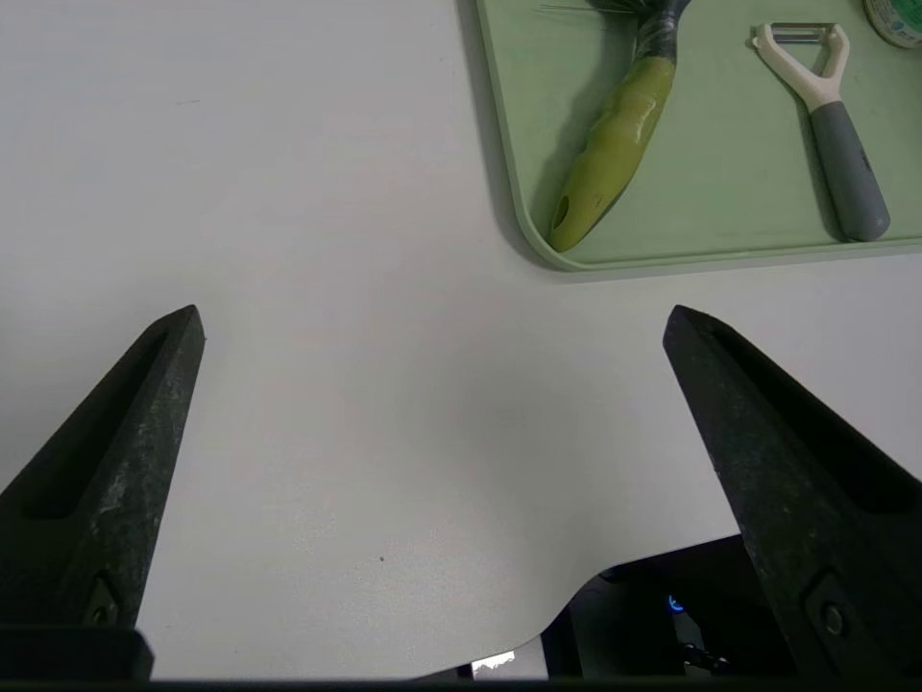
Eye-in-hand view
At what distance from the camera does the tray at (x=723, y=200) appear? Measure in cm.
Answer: 34.9 cm.
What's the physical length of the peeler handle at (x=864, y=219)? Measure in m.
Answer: 0.087 m.
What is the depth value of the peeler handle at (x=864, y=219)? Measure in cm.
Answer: 35.3 cm.
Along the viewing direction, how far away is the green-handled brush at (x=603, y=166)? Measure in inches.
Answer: 11.7 in.
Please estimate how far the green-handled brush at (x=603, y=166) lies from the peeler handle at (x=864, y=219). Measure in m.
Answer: 0.181 m.
